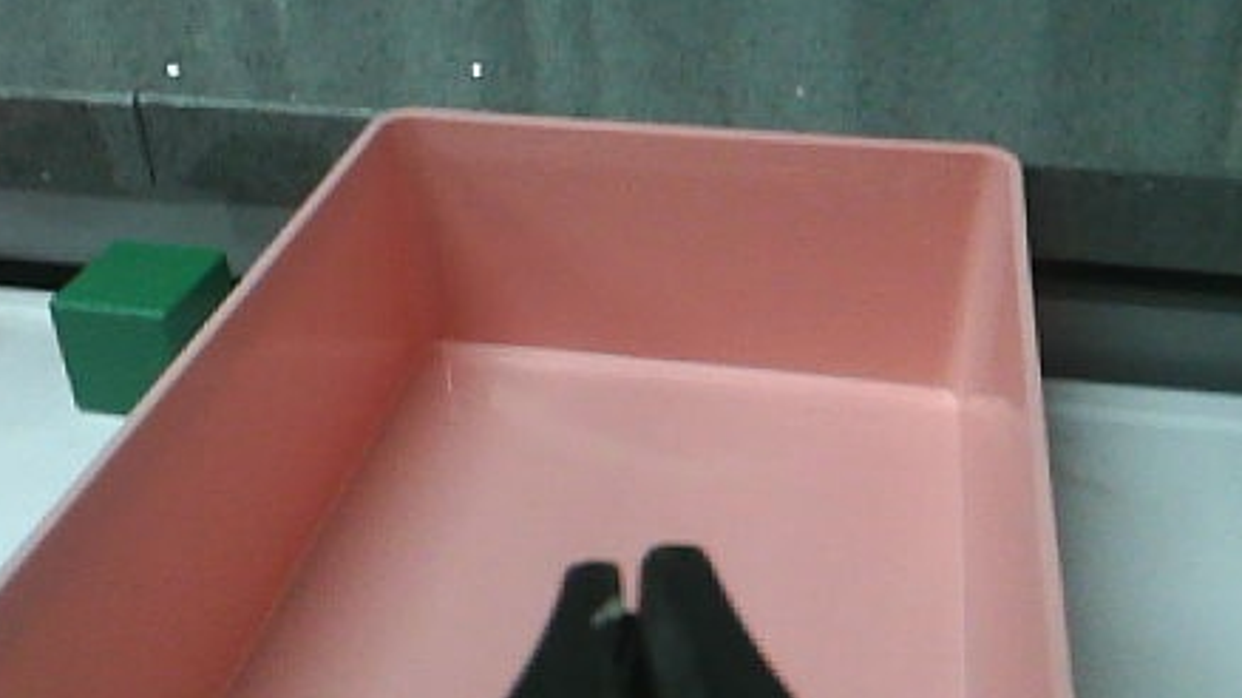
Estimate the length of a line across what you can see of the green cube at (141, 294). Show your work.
Real size ≈ 6.7 cm
Edges: (68, 381), (182, 247)
Size in pixels = √((182 − 68)² + (381 − 247)²) = 176 px
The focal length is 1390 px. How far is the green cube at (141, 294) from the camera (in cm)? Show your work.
Depth = focal length × real size / size in pixels = 1390 × 6.7 / 176 = 52.9 cm
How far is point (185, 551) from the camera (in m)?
0.40
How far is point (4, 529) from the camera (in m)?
0.49
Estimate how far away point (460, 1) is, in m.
0.67
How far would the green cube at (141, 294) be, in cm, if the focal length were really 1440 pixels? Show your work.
Depth = focal length × real size / size in pixels = 1440 × 6.7 / 176 = 54.8 cm
